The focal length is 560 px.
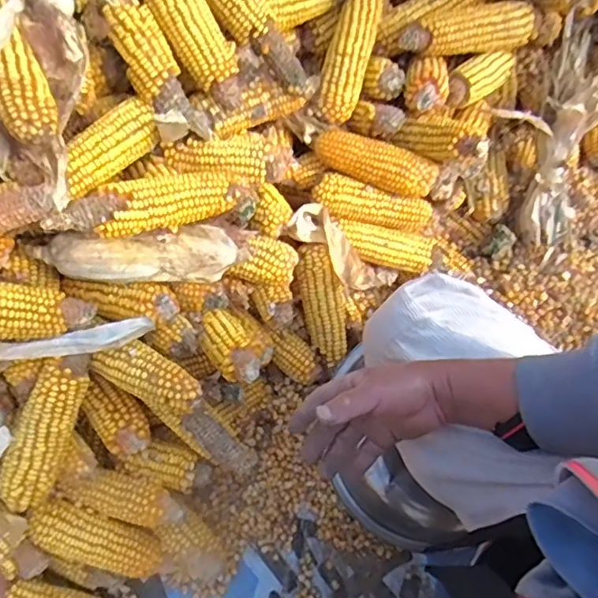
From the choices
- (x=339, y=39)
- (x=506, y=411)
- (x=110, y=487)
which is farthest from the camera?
(x=339, y=39)

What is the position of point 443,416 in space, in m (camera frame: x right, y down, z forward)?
(0.122, 0.100, 0.478)

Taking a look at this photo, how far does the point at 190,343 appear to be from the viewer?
0.606 metres

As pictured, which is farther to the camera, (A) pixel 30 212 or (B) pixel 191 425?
(B) pixel 191 425

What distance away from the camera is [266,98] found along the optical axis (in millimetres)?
637

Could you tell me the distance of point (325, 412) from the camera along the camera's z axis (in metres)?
0.477

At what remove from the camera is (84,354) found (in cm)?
57.7

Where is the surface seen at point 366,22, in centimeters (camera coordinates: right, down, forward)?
(8.0, -33.0, 67.4)

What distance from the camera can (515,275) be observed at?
2.515 ft

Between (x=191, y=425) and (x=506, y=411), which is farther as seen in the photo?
(x=191, y=425)

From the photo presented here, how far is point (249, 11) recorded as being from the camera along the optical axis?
0.596m

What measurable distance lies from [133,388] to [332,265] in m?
0.276

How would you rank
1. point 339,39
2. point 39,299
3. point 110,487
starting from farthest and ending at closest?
point 339,39, point 110,487, point 39,299

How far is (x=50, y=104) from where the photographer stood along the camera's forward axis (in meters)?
0.456

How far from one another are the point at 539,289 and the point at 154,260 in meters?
0.505

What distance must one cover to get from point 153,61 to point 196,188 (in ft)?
0.432

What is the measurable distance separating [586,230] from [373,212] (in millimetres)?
340

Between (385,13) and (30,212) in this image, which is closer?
(30,212)

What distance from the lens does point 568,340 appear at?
2.473 feet

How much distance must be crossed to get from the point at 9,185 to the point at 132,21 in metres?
0.203

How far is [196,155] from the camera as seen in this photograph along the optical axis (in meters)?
0.616

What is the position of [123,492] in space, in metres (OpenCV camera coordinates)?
(-0.192, 0.212, 0.617)

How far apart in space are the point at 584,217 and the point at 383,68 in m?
0.384
